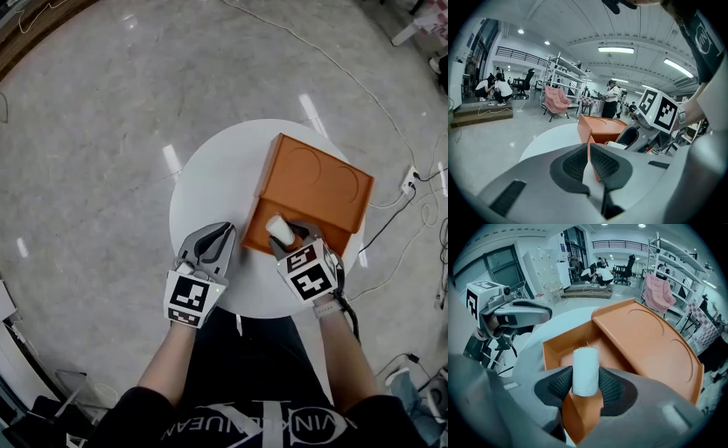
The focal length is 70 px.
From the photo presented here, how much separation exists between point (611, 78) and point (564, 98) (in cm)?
406.7

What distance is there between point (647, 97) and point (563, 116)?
219.6 cm

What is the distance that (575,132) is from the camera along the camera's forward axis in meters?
0.299

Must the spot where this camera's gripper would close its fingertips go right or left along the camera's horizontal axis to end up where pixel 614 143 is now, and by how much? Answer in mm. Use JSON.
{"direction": "right", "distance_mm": 67}

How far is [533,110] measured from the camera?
186.8cm

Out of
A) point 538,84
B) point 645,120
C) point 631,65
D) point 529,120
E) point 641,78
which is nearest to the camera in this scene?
point 645,120

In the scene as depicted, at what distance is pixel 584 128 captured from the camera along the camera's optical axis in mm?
241

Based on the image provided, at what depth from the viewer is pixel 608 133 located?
0.696 ft

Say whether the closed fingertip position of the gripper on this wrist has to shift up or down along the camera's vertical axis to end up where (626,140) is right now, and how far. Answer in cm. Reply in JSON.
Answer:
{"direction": "down", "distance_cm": 4.3}

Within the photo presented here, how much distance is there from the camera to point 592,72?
14.526ft

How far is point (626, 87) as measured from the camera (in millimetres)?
4653

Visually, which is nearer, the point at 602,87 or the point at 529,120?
the point at 529,120

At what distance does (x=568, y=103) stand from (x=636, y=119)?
1860mm

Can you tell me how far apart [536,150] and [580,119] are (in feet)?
0.674

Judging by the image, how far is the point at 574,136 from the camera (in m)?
0.275

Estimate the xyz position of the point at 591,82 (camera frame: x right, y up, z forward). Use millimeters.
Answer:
(219, 2322, 4936)

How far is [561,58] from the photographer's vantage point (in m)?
1.706

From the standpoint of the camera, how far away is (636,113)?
0.488ft

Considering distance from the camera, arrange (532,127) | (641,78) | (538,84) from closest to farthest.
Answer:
(532,127)
(641,78)
(538,84)

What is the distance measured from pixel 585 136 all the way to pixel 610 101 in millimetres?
1930

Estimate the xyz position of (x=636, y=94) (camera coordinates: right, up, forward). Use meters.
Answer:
(3.768, 1.403, 4.479)

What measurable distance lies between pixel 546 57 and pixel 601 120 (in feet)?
28.911

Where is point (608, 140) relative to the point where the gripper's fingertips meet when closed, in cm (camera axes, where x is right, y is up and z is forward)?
(6.7, -5.1, 11.9)

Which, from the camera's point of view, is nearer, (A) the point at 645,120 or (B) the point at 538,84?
(A) the point at 645,120

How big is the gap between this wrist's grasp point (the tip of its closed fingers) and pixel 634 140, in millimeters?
109

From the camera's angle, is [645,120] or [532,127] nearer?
[645,120]

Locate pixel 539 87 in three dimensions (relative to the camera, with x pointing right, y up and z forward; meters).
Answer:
(-4.932, 2.555, 5.591)
